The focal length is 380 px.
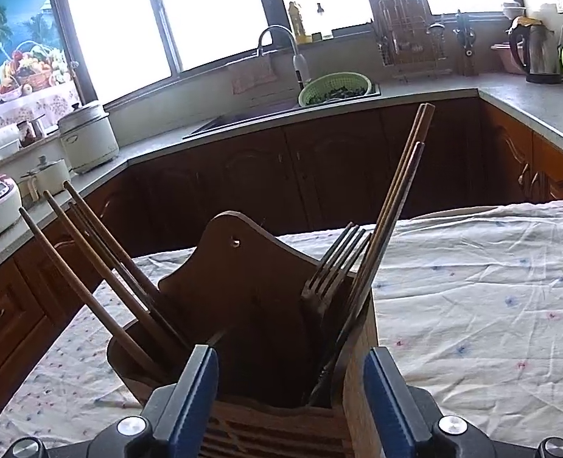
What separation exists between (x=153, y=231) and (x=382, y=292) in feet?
4.785

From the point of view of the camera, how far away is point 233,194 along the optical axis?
1.505 meters

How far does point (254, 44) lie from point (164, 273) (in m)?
1.733

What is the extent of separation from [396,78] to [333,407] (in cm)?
164.7

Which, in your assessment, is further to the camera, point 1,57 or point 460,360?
point 1,57

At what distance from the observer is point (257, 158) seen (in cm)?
140.5

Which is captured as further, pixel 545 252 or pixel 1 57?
pixel 1 57

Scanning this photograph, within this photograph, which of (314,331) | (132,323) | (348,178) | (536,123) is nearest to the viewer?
(314,331)

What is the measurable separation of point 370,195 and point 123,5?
1.912 meters

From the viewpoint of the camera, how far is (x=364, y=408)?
17.6cm

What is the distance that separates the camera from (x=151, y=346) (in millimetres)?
221

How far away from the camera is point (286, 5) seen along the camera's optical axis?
5.738 feet

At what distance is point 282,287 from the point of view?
7.95 inches

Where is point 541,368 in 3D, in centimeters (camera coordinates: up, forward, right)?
(-11.1, 24.0, 21.6)

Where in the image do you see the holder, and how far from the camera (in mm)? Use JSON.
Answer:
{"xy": [274, 363], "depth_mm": 198}

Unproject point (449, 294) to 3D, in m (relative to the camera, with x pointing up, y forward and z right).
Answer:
(-0.066, 0.359, 0.175)

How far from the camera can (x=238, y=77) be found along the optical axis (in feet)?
5.924

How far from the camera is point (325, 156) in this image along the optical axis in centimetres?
134.5
